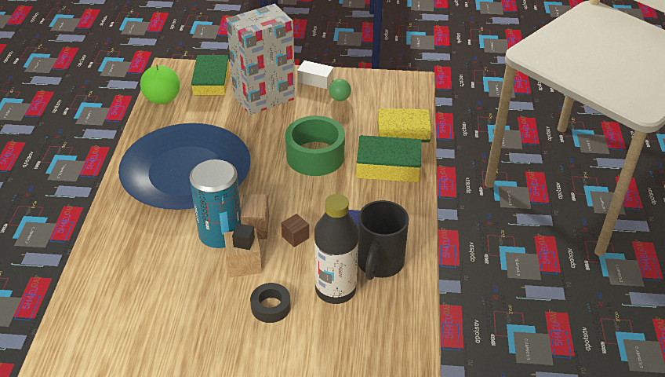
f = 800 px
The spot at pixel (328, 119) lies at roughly one hundred thirty-three centimetres from the camera.
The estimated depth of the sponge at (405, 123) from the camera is one hundred thirty-five centimetres.
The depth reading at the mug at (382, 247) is one hundred ten centimetres.
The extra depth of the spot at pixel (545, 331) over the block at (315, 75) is fifty-five centimetres.
